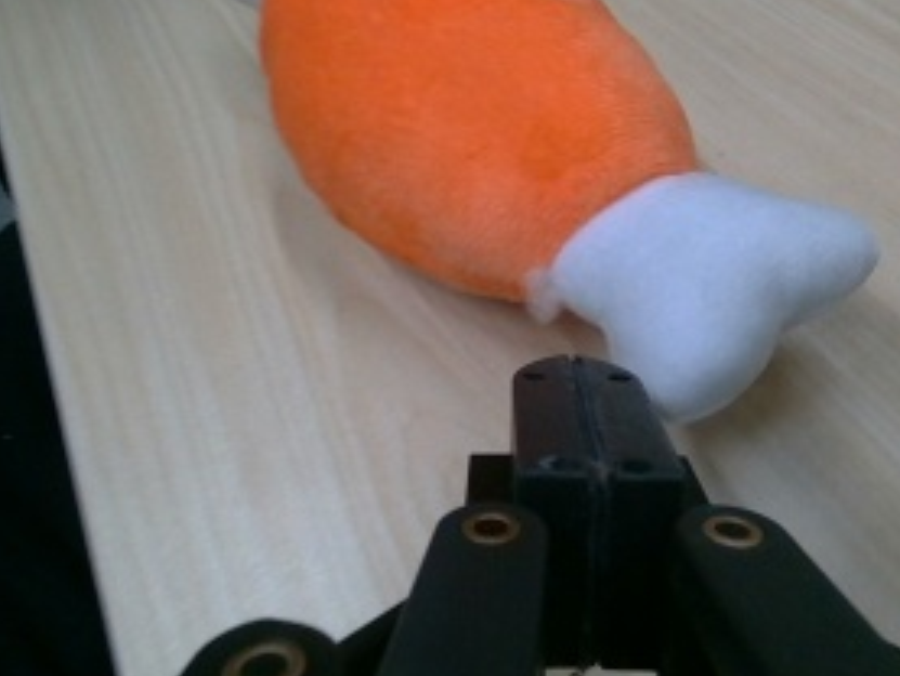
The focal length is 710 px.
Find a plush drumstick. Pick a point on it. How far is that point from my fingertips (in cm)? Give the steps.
Where the fingertips would meet: pixel (554, 414), depth ~ 11.2 cm
Plush drumstick: pixel (479, 108), depth ~ 12.6 cm
Ahead = object depth - fingertip depth = 12.6 - 11.2 = 1.4 cm
Right of the fingertips ~ -1.2 cm
Down from the fingertips ~ -5.4 cm
Straight-line distance = sqrt(ahead**2 + right**2 + down**2) = sqrt(1.4**2 + (-1.2)**2 + (-5.4)**2) = 5.7 cm
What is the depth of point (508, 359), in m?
0.149
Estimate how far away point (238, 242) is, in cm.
18.0
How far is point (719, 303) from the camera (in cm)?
11.1
